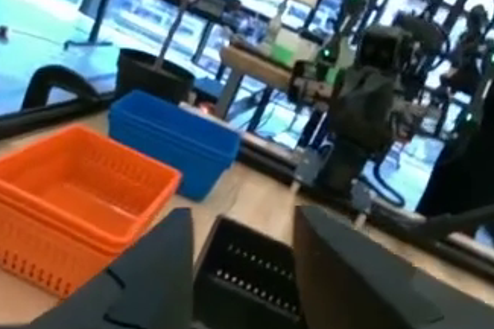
Need the left-right offset of the red-orange basket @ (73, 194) wrt the fingertips. [centimeters] A rough figure will do. Answer: 13 cm left
Along the gripper's pointing direction, would the red-orange basket lie beyond a 50 cm advance? (Y/N) Answer: N
